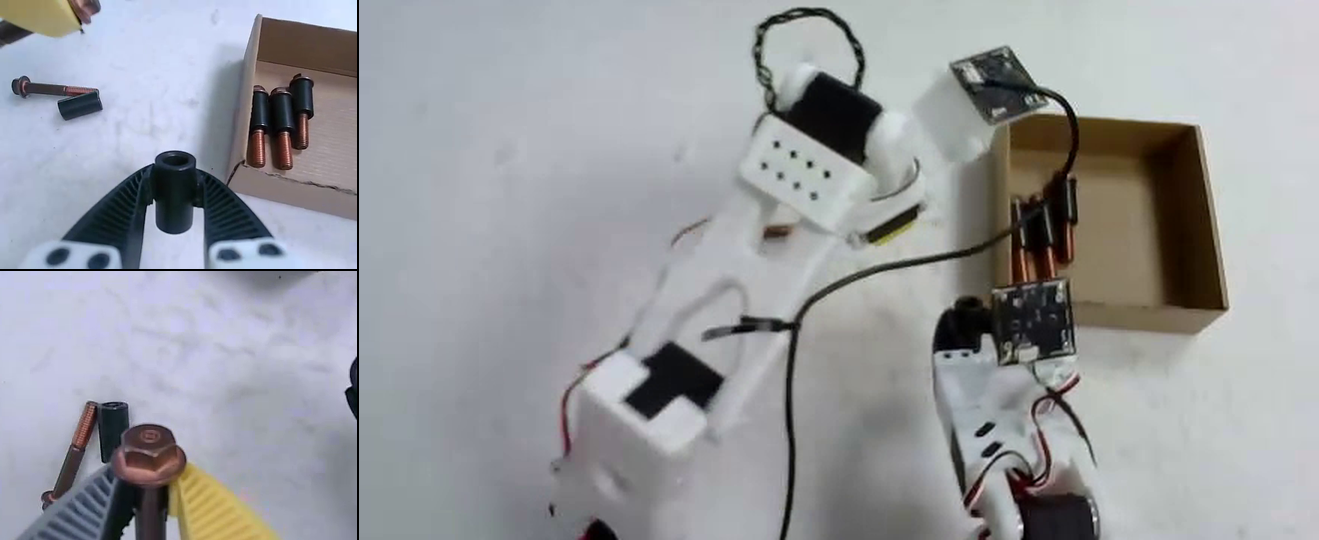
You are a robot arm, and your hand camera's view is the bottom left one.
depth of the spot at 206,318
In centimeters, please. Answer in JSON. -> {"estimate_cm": 21}
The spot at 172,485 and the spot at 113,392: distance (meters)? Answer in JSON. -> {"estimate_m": 0.12}
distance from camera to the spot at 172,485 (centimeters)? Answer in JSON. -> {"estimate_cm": 11}
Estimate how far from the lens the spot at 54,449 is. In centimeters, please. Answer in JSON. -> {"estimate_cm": 24}
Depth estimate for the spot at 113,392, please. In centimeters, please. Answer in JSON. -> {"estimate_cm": 22}
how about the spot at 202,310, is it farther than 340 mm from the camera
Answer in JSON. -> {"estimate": false}
